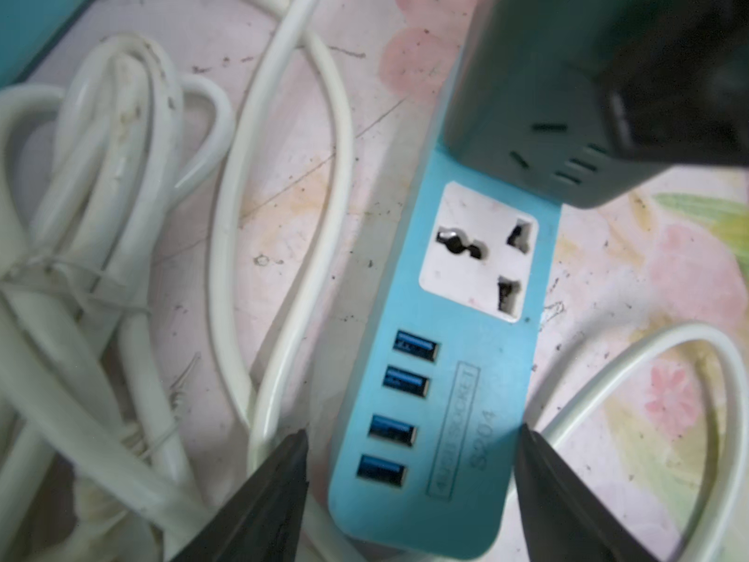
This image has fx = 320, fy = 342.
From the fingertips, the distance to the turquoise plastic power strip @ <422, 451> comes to 0.012 metres.
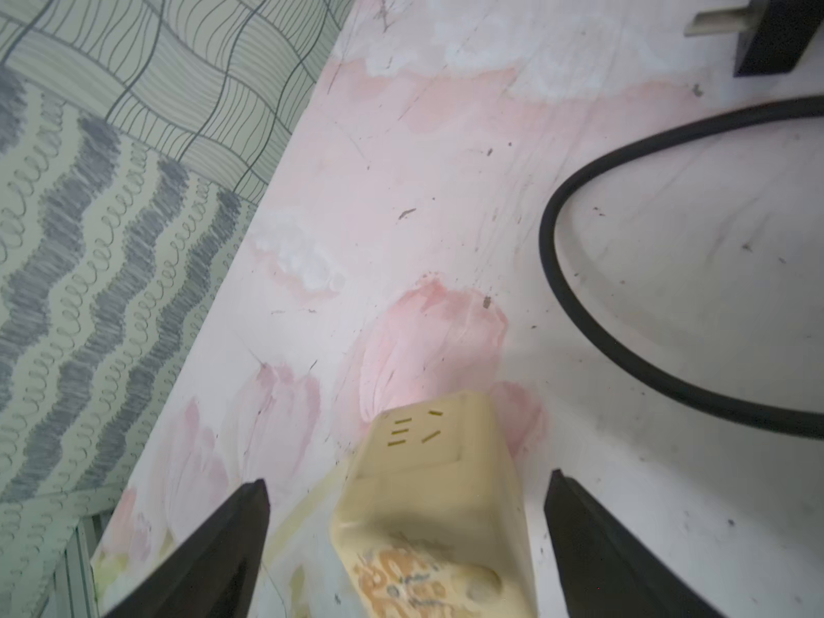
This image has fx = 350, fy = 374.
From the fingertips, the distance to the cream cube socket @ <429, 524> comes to 0.013 metres.
